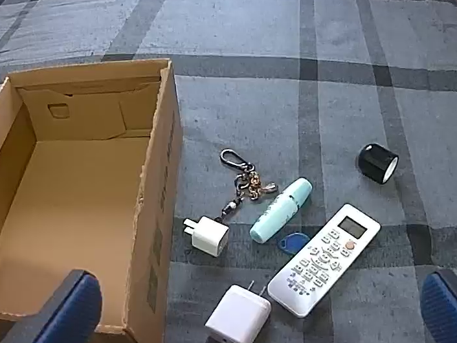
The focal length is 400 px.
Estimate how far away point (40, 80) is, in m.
0.420
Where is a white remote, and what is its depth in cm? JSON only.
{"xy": [325, 260], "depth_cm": 37.4}
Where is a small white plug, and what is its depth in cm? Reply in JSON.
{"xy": [208, 235], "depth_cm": 38.3}
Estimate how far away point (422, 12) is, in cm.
72.8
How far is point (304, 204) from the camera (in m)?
0.435
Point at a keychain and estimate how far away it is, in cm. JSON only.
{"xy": [241, 178], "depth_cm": 46.0}
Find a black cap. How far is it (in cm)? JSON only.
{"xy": [377, 162], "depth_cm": 44.4}
